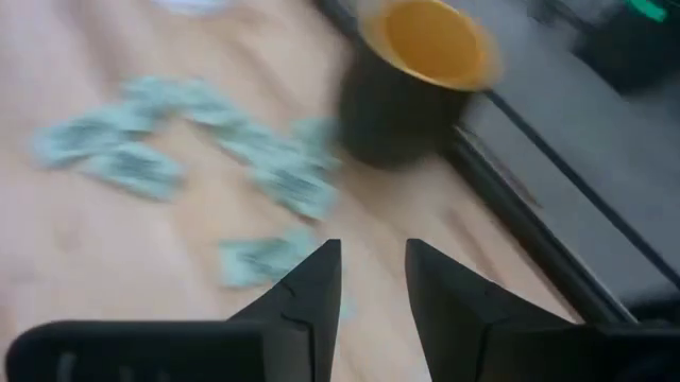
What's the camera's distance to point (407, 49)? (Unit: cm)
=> About 26.0 cm
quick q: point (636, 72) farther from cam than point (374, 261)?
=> Yes
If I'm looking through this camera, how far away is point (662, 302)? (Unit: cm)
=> About 28.6 cm
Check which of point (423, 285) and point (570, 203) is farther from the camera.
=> Point (570, 203)
